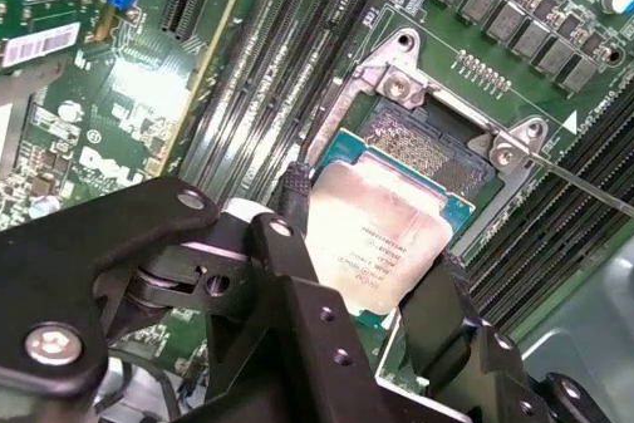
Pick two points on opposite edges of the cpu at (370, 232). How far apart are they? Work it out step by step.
Actual size ≈ 4.2 cm
Endpoints: (310, 194), (428, 268)
Size in the image = √((428 - 310)² + (268 - 194)²) = 139 px
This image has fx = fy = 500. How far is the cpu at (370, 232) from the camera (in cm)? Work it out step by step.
Depth = focal length × actual size / size in the image = 500 × 4.2 / 139 = 15.1 cm
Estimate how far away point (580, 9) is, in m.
0.156
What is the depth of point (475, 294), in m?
0.215
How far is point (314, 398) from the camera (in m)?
0.069
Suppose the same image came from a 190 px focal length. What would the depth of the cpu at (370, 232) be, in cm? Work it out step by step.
Depth = focal length × actual size / size in the image = 190 × 4.2 / 139 = 5.7 cm
